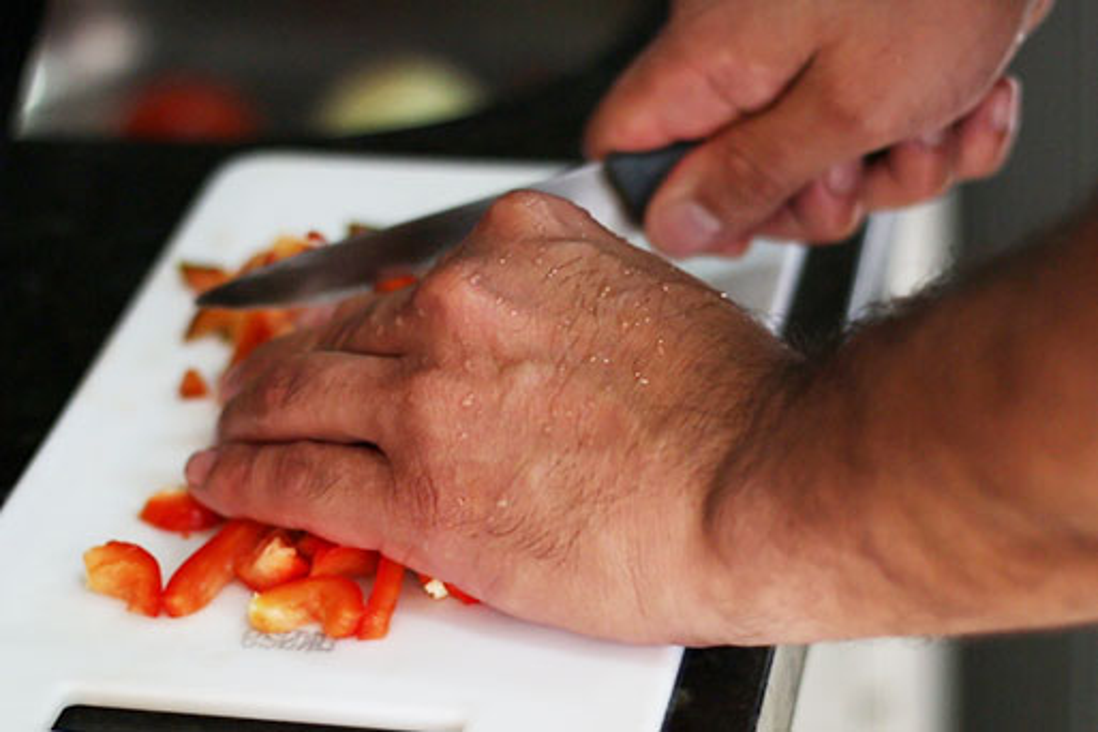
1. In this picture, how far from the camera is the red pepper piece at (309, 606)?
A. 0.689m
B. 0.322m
A.
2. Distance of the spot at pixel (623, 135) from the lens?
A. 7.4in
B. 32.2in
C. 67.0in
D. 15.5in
B.
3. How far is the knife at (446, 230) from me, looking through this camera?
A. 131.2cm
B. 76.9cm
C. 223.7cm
B.
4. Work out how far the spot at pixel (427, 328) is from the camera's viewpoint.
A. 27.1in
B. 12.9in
A.
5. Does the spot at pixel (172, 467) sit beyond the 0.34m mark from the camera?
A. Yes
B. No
A.
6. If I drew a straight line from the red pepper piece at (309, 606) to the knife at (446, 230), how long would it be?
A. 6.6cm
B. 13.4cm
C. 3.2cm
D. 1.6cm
B.
